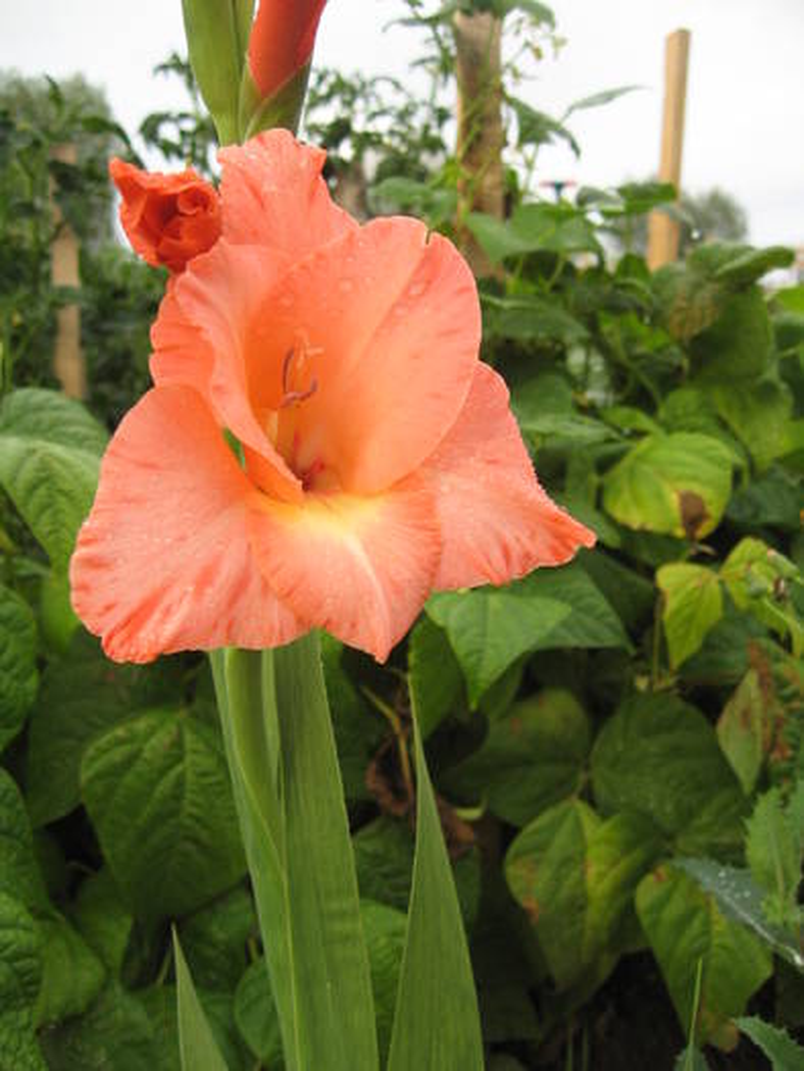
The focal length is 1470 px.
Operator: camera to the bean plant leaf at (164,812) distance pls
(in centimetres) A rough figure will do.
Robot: 54
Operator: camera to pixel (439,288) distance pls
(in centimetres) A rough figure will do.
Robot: 33
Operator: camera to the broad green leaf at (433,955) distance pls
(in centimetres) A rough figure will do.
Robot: 38
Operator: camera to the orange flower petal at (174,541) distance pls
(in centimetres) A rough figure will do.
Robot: 29
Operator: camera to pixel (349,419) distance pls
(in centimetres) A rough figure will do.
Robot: 34
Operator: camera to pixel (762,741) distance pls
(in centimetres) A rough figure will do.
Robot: 56
